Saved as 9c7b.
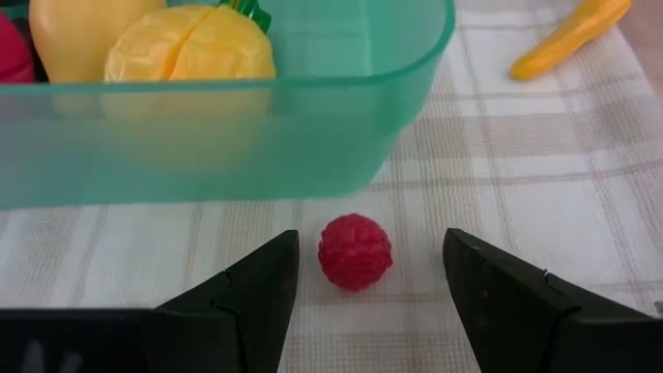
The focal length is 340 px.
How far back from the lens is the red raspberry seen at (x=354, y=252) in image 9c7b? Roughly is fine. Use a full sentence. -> Relative to the camera, the red raspberry seen at (x=354, y=252) in image 9c7b sits at a depth of 0.10 m.
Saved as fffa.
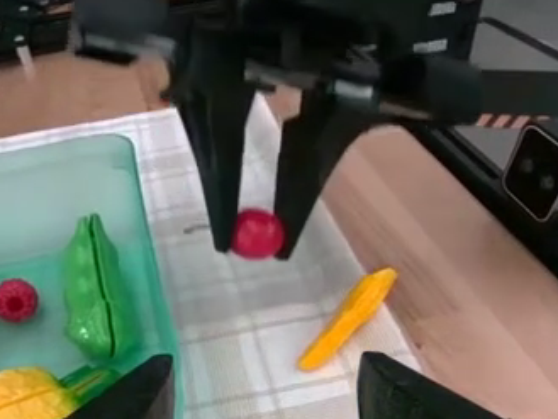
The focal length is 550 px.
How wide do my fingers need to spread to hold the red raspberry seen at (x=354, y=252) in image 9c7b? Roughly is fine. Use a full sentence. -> Side to side, the width of the red raspberry seen at (x=354, y=252) in image 9c7b is about 0.02 m.
